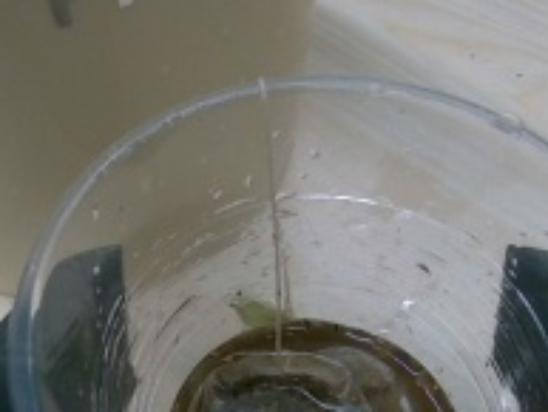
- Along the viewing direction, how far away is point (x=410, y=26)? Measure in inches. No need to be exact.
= 10
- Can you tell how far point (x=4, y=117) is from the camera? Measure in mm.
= 116
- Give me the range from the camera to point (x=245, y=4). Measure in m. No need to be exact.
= 0.13
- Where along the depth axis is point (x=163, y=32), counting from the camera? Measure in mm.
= 117
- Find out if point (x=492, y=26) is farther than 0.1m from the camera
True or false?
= True
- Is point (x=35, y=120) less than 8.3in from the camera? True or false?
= True
